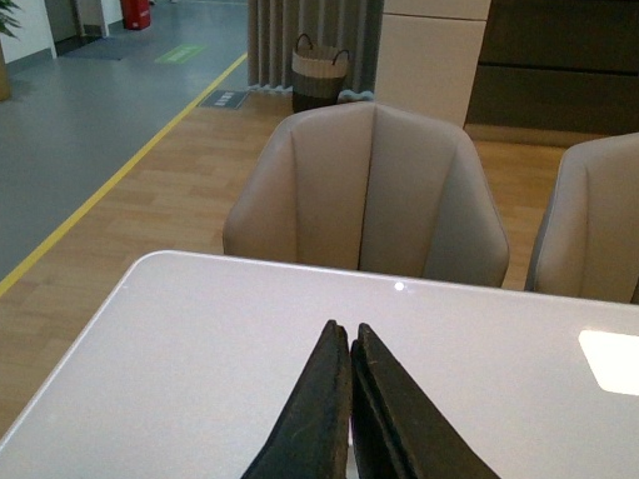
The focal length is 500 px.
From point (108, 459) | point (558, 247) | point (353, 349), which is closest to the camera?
point (353, 349)

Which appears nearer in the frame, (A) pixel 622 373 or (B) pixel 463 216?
(A) pixel 622 373

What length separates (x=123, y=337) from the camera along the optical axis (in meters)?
0.626

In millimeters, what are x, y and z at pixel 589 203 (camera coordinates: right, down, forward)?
(436, -59, 815)

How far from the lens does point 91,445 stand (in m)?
0.495

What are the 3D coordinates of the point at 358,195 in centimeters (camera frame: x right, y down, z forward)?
(6.7, -7.7, 87.8)

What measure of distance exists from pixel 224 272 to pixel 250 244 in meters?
0.085

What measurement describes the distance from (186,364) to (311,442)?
0.562m

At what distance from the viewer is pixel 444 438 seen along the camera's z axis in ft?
0.231

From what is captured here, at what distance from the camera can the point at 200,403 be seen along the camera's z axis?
54.5 centimetres

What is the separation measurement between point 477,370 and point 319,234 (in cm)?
38.4

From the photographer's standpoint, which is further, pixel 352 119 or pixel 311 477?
pixel 352 119

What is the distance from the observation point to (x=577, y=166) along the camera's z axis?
821mm

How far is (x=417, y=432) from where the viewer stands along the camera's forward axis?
7.0 cm

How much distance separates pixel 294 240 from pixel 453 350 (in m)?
0.363

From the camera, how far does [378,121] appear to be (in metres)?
0.860

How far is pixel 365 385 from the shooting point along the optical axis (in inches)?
3.20

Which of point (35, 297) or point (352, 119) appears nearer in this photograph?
point (352, 119)

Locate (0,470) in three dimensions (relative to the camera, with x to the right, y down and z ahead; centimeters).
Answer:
(-30.6, 22.2, 46.7)

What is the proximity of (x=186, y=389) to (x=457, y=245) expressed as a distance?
0.493m

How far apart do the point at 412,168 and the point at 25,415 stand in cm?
65.1

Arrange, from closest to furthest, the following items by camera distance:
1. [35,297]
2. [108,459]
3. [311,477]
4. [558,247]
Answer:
1. [311,477]
2. [108,459]
3. [558,247]
4. [35,297]

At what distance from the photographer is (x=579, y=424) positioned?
546 mm
